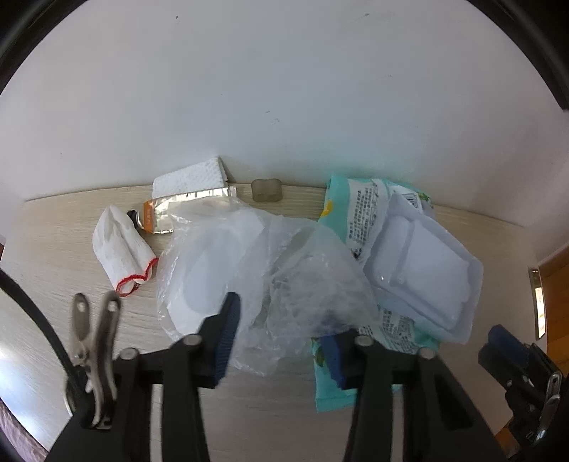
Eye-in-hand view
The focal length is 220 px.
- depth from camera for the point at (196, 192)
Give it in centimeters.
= 17.0
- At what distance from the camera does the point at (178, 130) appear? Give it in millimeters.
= 139
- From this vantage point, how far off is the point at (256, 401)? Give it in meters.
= 0.124
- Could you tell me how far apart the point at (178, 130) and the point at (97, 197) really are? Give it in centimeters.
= 14.1
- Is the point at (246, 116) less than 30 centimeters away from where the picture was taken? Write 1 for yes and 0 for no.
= 1
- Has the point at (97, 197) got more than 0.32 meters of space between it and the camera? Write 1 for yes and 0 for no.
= 0
